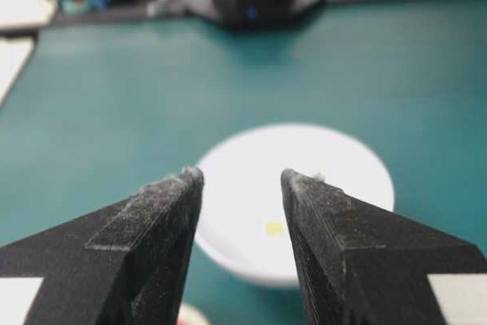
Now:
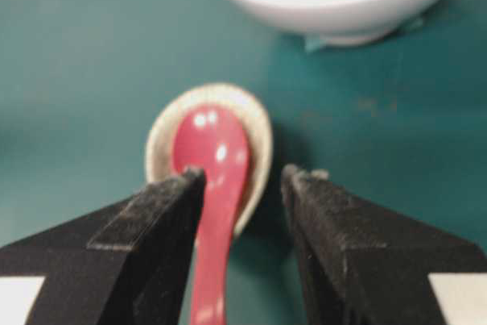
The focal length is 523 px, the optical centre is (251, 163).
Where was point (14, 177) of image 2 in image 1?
out of view
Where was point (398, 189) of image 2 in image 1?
out of view
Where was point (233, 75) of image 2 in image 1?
[197, 293]
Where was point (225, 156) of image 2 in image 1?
out of view
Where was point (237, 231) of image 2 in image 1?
out of view
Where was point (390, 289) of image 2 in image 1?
on the gripper
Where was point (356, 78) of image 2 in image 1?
[287, 313]
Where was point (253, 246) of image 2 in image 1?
out of view
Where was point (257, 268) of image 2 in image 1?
out of view
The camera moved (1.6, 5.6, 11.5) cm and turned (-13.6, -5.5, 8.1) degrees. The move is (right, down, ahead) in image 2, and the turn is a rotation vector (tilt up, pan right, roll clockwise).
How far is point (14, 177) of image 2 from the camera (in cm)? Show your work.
Match in image 1: out of view, so can't triangulate
Depth ~ 30.6 cm
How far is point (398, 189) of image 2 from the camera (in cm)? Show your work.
Match in image 1: out of view, so can't triangulate
Depth ~ 24.2 cm
